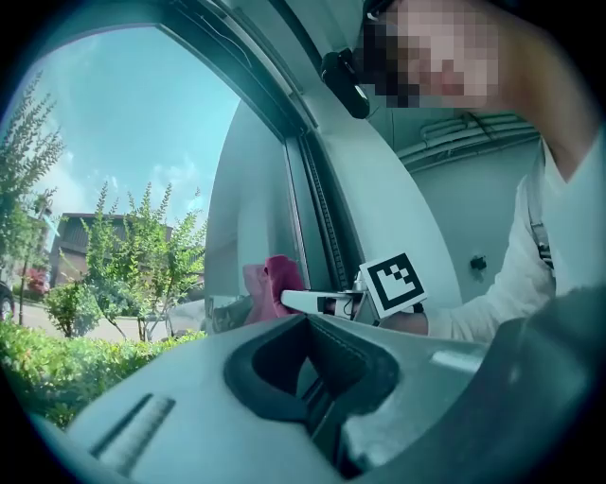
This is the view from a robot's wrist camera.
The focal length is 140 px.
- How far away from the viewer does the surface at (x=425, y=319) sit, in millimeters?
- 142 mm
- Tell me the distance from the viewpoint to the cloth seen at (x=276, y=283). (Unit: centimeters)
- 21.7 cm
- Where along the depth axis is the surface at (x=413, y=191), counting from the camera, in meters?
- 0.337 m
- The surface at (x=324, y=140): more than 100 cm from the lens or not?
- nope
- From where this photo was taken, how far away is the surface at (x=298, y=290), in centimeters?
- 21.4 cm
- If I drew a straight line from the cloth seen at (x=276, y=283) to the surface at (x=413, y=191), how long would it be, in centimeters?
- 42.9 cm
